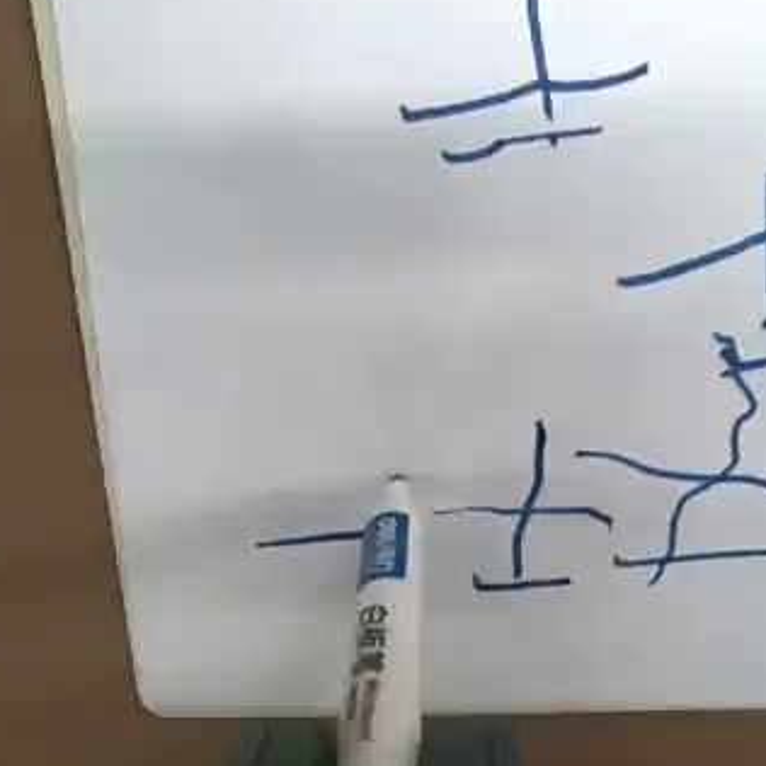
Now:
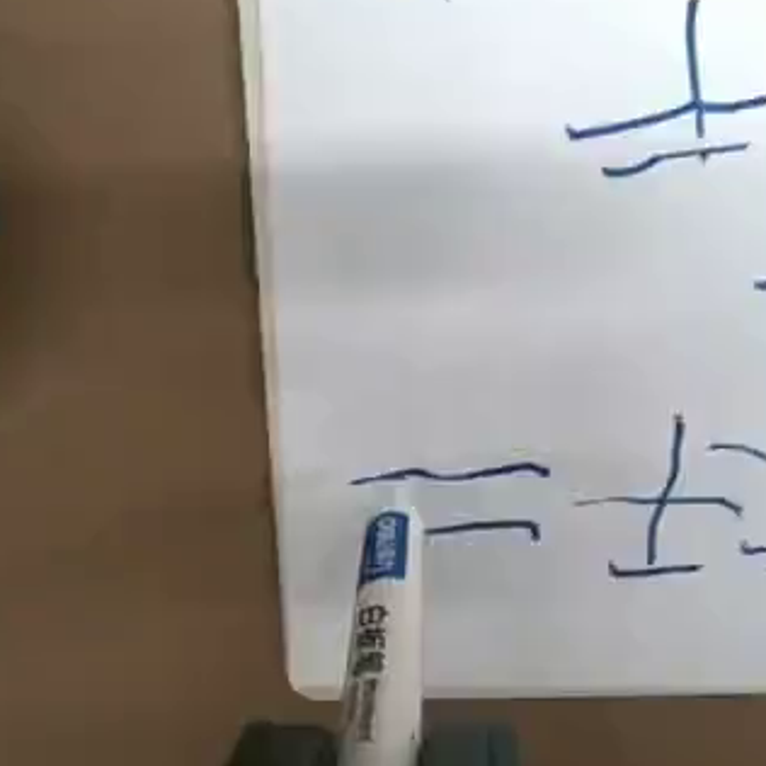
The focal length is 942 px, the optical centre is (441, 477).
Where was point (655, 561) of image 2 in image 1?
[522, 574]
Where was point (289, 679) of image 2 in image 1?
[141, 698]
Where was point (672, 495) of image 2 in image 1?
[537, 505]
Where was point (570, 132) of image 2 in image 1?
[406, 112]
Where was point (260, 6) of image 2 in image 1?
out of view
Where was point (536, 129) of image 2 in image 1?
[370, 109]
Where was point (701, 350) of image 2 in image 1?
[562, 351]
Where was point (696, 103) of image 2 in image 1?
[543, 81]
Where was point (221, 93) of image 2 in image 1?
[17, 68]
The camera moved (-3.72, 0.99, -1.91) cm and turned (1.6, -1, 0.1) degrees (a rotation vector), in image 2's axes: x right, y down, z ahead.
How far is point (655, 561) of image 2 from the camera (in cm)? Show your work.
Match in image 1: (522, 574)
Lens distortion: small
With the camera's turn undone = (522, 574) rotated by (-1.6, 1, -0.1) degrees = (539, 601)
Shift in x = 539 − 655 = -116 px
Pixels from centre = 539 − 441 = 98 px
Depth = (focal length × move right − pixels from centre × move ahead) ÷ shift = (942 × (-3.72) − 98 × (-1.91)) ÷ (-116) = (-3504.24 − (-187.18)) ÷ (-116) = -3317.06 ÷ (-116) = 28.6 cm
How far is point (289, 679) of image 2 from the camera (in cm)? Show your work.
Match in image 1: (141, 698)
Lens distortion: small
With the camera's turn undone = (141, 698) rotated by (-1.6, 1, -0.1) degrees = (157, 725)
Shift in x = 157 − 289 = -132 px
Pixels from centre = 157 − 441 = -284 px
Depth = (focal length × move right − pixels from centre × move ahead) ÷ shift = (942 × (-3.72) − (-284) × (-1.91)) ÷ (-132) = (-3504.24 − 542.44) ÷ (-132) = -4046.68 ÷ (-132) = 30.7 cm
